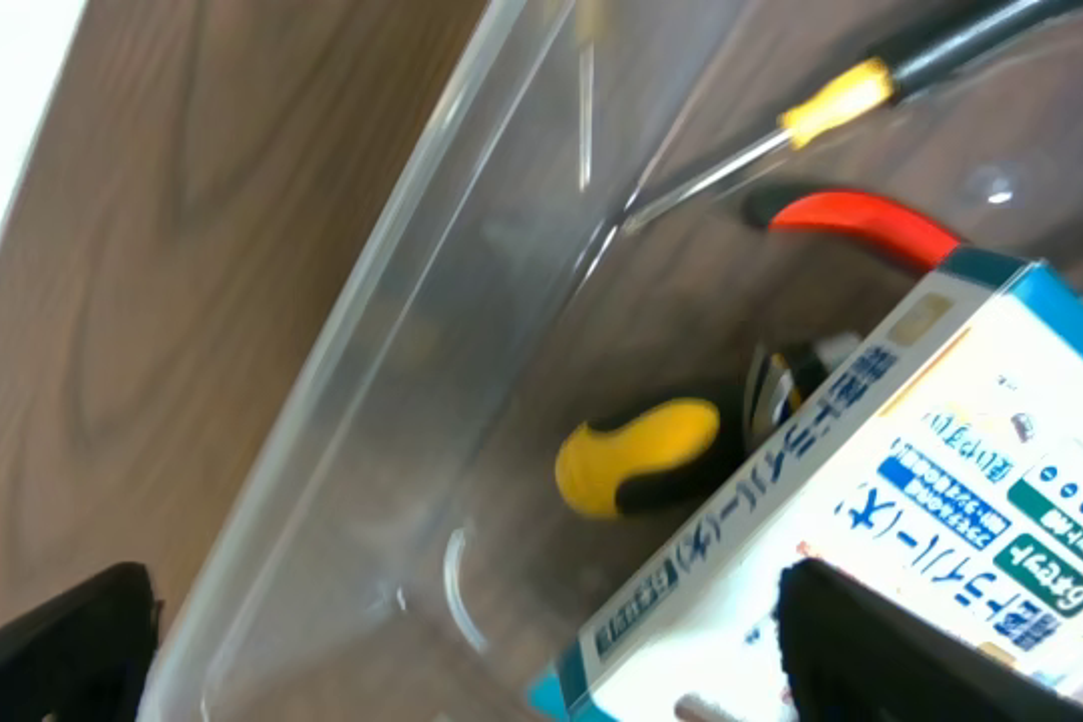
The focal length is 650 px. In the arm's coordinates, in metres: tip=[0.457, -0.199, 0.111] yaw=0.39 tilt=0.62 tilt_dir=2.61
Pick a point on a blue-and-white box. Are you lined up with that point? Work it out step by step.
Blue-and-white box: pixel (935, 478)
Going straight down, the gripper lands at: (602, 499)
Gap right in the picture ≈ 0.069 m
Gap up in the picture ≈ 0.014 m
Picture right, in the arm's axes = (cos(yaw), sin(yaw)) = (cos(0.39), sin(0.39)) = (0.925, 0.380)
Picture up, in the arm's axes = (-sin(yaw), cos(yaw)) = (-0.380, 0.925)
Move = gap right × picture right + gap up × picture up = 0.069 × (0.925, 0.380) + 0.014 × (-0.380, 0.925) = (0.059, 0.039) m
Target = tip + move = (0.457, -0.199) + (0.059, 0.039) = (0.516, -0.160) m
Length of the move = √(0.059² + 0.039²) = 0.071 m
Lined up (within 0.02 m)? 0.071 ≥ 0.02, so no
